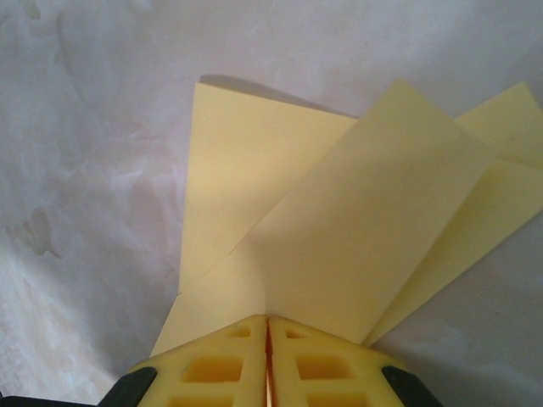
### Which object, pixel (92,175) or pixel (158,212), has more distance to the camera?
a. pixel (92,175)
b. pixel (158,212)
a

### Which object, pixel (28,236) or pixel (281,244), has more distance to the camera?
a. pixel (281,244)
b. pixel (28,236)
b

### how far apart pixel (92,175) and pixel (28,236)
a. 96.5 cm
b. 20.9 cm
c. 9.7 cm
d. 44.9 cm
c

### Could you estimate how far pixel (343,247) is from the camera?
a. 12.4 cm
b. 7.3 cm
c. 21.0 cm
b

### How distant is pixel (343,247) from pixel (259,119)?
a. 0.4 cm
b. 0.9 cm
c. 3.5 cm
d. 1.8 cm
c

### How far is pixel (199,19) from me, looking through this camera?
a. 13.9 cm
b. 8.4 cm
c. 23.1 cm
d. 38.3 cm
b

